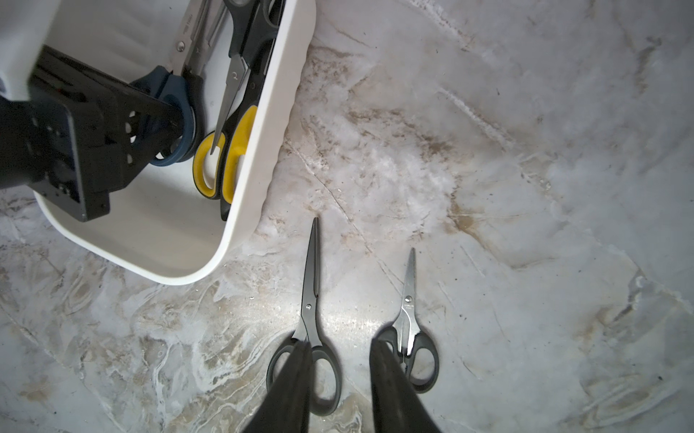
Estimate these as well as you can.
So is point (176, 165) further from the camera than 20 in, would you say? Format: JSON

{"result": false}

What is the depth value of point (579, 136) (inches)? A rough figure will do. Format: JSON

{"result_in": 7}

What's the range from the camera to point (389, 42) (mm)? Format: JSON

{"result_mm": 190}

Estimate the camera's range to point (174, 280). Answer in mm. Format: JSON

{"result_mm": 156}

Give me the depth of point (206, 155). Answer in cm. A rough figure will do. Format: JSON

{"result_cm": 21}

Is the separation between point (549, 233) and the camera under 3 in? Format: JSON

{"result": false}

